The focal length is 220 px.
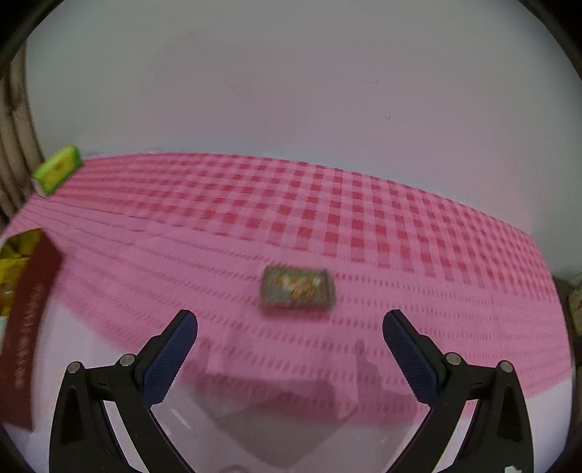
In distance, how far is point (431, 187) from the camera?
291 mm

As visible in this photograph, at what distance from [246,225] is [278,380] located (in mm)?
146

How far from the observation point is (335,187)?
0.879ft

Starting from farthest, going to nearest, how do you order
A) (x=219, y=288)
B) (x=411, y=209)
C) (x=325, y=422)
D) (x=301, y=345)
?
(x=411, y=209)
(x=219, y=288)
(x=301, y=345)
(x=325, y=422)

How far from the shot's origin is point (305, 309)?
6.41 inches

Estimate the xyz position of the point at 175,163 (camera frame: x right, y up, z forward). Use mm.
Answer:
(-184, 136, 306)

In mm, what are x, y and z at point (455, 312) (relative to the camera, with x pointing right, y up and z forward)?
(153, -60, 159)

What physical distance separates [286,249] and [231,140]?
22.1cm

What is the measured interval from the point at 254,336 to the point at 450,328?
16.6cm

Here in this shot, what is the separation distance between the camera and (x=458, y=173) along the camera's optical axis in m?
0.257

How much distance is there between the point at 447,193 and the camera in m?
0.287

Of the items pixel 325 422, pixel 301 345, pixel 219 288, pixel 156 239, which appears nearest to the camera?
pixel 325 422

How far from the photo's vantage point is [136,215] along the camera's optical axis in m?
0.223

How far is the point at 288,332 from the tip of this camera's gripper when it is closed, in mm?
31

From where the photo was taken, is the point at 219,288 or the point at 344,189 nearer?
the point at 219,288

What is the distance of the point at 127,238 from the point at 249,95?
240 mm

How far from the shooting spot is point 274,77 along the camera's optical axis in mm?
228

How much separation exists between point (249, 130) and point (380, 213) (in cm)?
21.8

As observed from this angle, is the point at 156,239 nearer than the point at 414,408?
No

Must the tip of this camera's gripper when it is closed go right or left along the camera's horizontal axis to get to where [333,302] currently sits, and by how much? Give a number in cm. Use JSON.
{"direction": "right", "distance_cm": 2.9}

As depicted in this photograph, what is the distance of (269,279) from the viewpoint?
15.5 centimetres

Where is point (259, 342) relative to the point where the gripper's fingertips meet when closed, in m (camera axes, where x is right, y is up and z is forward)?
(-0.022, -0.029, 0.015)

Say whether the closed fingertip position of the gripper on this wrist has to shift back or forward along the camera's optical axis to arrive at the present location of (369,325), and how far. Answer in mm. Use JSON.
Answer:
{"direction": "forward", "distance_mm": 26}

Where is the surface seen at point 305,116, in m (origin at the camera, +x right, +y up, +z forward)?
(0.020, 0.178, 0.263)

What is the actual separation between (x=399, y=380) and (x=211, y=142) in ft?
1.272

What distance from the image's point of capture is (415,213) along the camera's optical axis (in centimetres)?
24.7

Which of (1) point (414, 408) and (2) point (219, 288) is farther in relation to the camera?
(2) point (219, 288)
